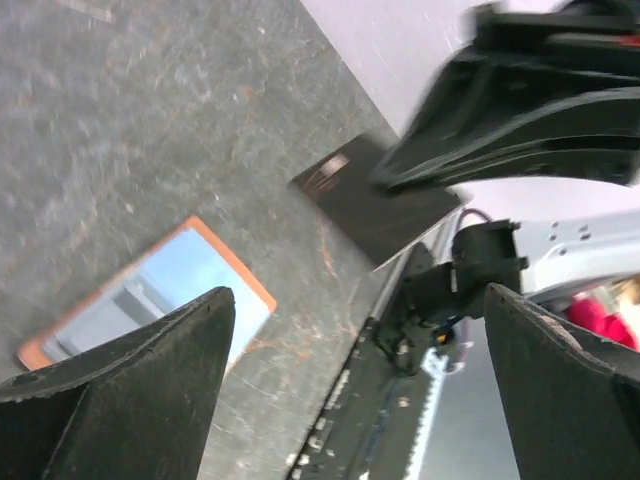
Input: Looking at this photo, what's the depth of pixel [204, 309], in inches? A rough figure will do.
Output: Depth: 5 in.
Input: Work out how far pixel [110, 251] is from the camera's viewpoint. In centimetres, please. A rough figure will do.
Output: Looks like 31 cm.
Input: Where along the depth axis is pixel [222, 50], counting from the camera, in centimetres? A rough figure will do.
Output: Approximately 48 cm.
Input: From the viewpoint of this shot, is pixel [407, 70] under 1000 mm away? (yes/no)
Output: yes
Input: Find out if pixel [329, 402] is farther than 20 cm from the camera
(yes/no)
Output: yes
